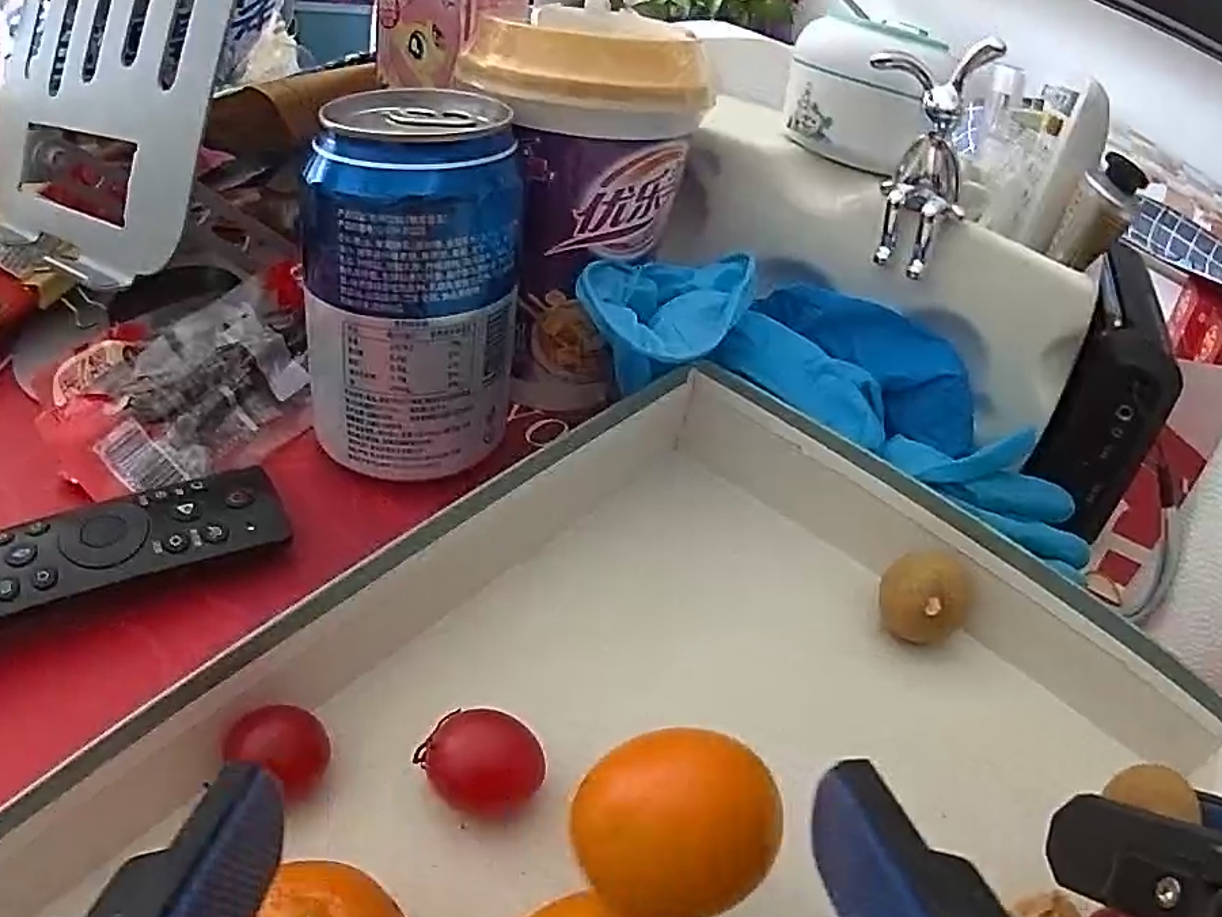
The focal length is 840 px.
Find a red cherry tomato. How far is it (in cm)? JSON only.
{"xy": [479, 758], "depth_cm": 16.6}
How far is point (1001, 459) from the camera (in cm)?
23.4
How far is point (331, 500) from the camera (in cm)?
24.8
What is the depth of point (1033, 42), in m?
1.272
